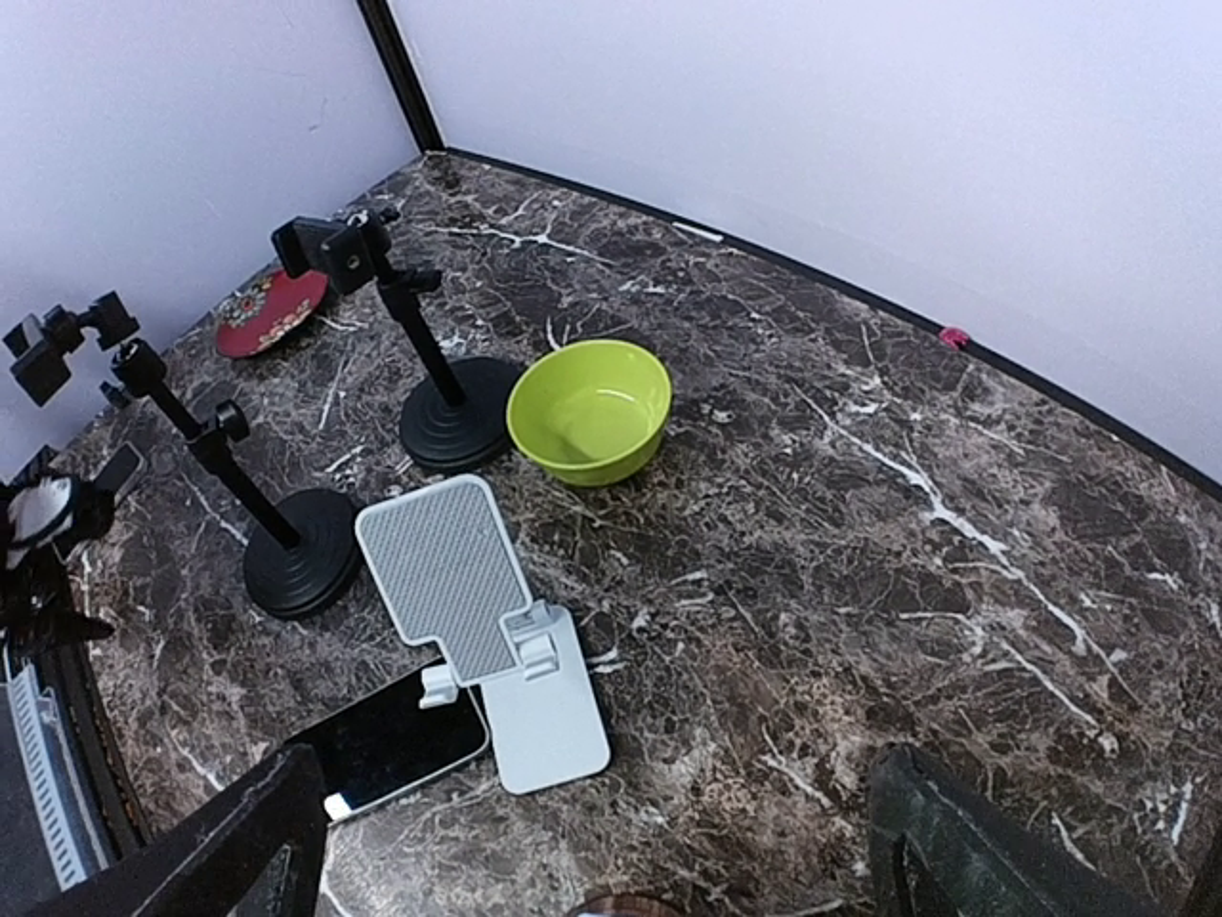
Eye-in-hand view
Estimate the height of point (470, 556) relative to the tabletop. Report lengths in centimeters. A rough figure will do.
14
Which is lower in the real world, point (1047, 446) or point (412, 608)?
point (1047, 446)
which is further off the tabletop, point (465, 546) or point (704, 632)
point (465, 546)
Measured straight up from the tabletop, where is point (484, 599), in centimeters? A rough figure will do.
12
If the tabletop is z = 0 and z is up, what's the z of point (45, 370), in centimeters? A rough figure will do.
26
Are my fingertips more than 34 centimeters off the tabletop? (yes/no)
no
